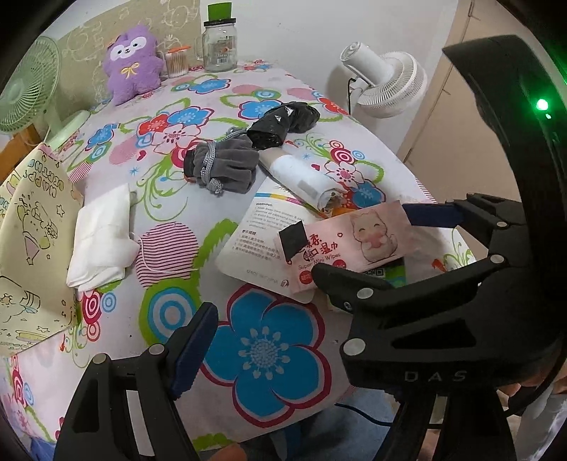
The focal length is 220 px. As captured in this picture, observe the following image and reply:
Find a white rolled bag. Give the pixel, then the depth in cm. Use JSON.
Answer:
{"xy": [304, 181], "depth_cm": 15.7}

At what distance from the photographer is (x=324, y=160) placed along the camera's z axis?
213mm

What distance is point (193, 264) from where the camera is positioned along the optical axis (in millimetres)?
148

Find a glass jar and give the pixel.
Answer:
[220, 44]

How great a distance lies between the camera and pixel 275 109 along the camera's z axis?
0.640 ft

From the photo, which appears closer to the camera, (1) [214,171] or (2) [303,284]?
(2) [303,284]

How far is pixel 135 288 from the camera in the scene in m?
0.133

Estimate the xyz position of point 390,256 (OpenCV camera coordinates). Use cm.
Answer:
(6.7, 0.5, 12.8)

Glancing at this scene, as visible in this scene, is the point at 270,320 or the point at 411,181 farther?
the point at 411,181

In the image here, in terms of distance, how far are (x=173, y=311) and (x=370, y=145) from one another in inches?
10.85

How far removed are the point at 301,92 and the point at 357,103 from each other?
1.333ft

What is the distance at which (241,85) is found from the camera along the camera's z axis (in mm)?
311

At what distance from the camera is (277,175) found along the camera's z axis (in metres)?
0.174

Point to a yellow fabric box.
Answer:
(28, 241)

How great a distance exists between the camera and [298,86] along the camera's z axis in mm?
326

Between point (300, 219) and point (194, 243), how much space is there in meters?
0.083

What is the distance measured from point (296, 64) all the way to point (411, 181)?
24.35 inches

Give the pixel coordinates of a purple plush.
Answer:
(132, 61)

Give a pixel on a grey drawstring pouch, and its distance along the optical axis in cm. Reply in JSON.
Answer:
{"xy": [222, 168], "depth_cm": 15.7}

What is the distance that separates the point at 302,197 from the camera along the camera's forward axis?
0.523 feet

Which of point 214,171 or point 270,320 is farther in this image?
point 214,171

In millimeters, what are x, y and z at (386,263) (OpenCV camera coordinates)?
(65, 10, 129)

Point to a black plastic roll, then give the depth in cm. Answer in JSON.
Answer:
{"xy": [283, 122], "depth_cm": 19.0}
